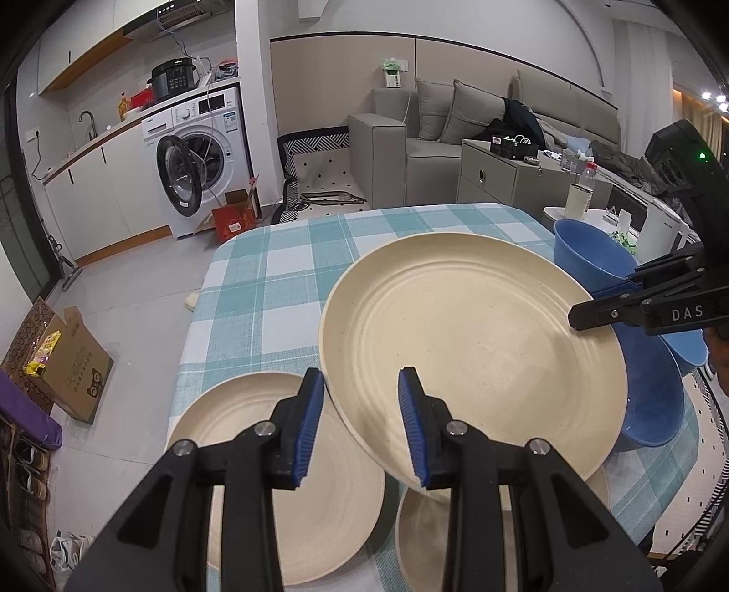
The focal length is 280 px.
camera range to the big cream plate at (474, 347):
161mm.
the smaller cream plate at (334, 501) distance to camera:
183mm.
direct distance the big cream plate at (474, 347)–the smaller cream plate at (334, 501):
163mm.
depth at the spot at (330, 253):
450mm.
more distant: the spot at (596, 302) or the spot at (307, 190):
The spot at (307, 190).
